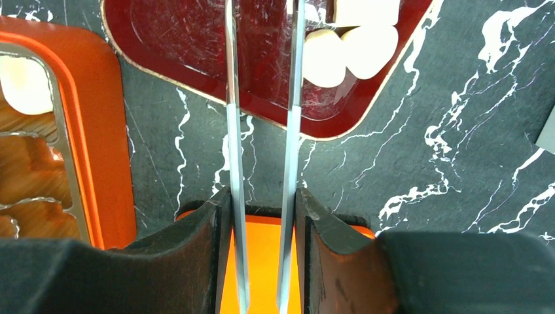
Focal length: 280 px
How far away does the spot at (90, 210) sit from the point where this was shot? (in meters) 0.169 m
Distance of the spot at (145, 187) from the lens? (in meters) 0.231 m
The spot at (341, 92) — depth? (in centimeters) 20.0 cm
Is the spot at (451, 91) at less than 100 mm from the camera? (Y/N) N
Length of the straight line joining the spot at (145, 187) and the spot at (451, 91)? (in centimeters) 24.8 cm
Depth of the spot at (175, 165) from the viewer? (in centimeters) 22.3 cm
